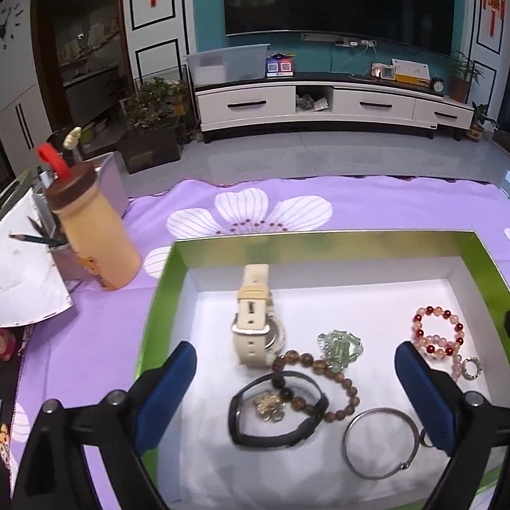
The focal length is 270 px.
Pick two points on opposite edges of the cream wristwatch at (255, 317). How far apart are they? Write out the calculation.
Physical size ≈ 7.9 cm
Opposite edges: (249, 264), (262, 367)
Apparent size = √((262 - 249)² + (367 - 264)²) = 104 px
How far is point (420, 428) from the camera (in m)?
0.166
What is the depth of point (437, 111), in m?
1.472
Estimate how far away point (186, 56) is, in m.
1.069
